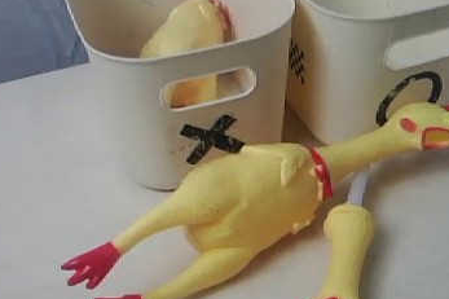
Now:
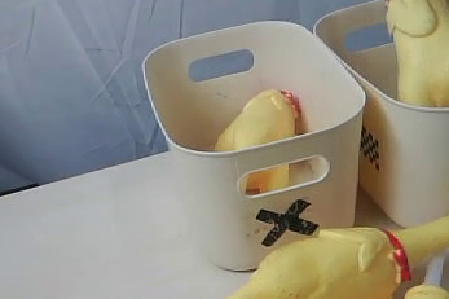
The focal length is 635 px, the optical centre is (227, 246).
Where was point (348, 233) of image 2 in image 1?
[271, 149]
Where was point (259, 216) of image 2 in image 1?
[183, 132]
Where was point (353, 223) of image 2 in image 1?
[279, 140]
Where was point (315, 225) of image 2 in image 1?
[240, 143]
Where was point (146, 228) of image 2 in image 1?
[65, 143]
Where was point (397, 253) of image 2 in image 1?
[319, 168]
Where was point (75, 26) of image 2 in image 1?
out of view
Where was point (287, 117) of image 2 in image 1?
[216, 28]
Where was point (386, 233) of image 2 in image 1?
[308, 149]
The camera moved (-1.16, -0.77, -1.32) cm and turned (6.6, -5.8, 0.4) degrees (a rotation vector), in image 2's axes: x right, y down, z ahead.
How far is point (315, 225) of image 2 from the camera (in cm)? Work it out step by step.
Match in image 1: (240, 143)
Lens distortion: small
With the camera's turn undone = (240, 143) rotated by (-6.6, 5.8, -0.4) degrees = (304, 216)
Shift in x = 304 - 315 = -11 px
Pixels from centre = 304 - 227 = 77 px
Depth = (focal length * move right - pixels from centre * move ahead) / shift = (635 * (-1.16) - 77 * (-1.32)) / (-11) = (-736.6 - (-101.64)) / (-11) = -634.96 / (-11) = 57.7 cm
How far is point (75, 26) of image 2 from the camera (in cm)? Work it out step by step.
Match in image 1: out of view, so can't triangulate
Depth by eye: about 81.2 cm
